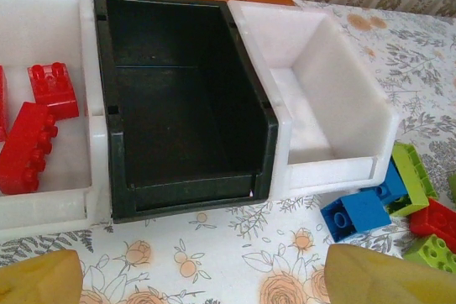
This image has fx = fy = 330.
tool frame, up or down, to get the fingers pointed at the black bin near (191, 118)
down
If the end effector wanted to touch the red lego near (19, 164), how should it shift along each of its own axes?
12.3 centimeters to the left, 3.7 centimeters down, 12.4 centimeters forward
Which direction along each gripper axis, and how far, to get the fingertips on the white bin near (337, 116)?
14.0 centimeters to the right, 4.8 centimeters down, 24.3 centimeters forward
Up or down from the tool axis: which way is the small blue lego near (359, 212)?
down
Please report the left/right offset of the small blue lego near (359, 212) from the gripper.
13.3 centimeters to the right
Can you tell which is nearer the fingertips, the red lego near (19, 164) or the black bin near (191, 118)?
the red lego
